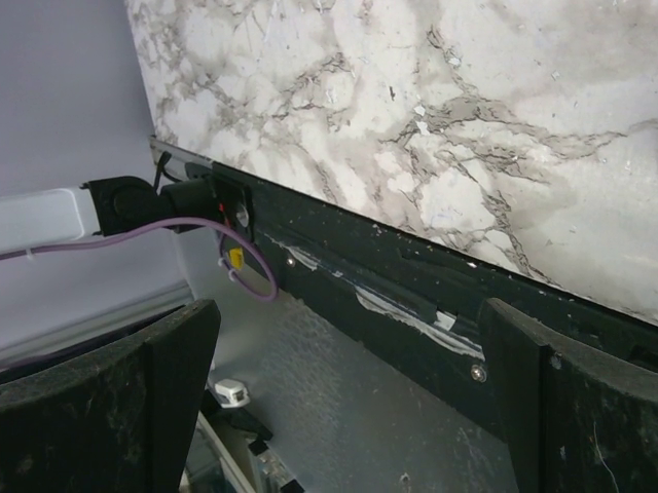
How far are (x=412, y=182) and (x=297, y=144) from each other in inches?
5.68

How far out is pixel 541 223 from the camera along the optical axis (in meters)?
0.220

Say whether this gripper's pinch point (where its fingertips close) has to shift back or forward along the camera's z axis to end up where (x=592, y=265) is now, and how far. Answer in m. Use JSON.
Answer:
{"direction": "forward", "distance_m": 0.054}

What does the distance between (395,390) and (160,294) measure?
2.079 ft

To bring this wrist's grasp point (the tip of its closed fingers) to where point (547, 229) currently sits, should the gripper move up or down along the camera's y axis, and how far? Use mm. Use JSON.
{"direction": "up", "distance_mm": 28}

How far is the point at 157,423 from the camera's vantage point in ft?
0.353

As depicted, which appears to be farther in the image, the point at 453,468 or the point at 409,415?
the point at 409,415

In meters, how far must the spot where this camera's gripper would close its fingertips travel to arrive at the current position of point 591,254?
0.132

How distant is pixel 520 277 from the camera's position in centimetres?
24.3

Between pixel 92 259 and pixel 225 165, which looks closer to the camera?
pixel 225 165

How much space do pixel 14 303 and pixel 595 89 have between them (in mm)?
863

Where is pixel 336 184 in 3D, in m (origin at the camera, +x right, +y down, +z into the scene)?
(0.007, -0.051, 0.365)

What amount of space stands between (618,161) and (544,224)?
0.158 feet

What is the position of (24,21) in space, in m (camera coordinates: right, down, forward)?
(-0.431, -0.320, 0.667)

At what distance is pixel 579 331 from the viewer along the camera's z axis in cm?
22.0

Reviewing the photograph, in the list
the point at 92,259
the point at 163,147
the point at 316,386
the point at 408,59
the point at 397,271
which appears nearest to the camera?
the point at 408,59

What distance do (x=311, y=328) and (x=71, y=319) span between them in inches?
21.30

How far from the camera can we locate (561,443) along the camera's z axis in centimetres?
8.6

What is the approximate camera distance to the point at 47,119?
717 mm

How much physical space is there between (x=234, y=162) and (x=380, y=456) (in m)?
0.358

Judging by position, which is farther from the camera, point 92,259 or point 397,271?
point 92,259

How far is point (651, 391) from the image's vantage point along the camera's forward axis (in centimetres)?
6.6

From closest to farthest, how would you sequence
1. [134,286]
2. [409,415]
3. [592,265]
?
[592,265] < [409,415] < [134,286]

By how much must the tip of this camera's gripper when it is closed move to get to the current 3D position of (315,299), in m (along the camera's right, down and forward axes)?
(-0.019, 0.034, 0.307)

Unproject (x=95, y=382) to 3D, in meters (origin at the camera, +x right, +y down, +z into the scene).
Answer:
(-0.042, 0.025, 0.084)

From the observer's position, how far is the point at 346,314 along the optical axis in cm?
41.2

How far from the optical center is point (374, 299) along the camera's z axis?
364mm
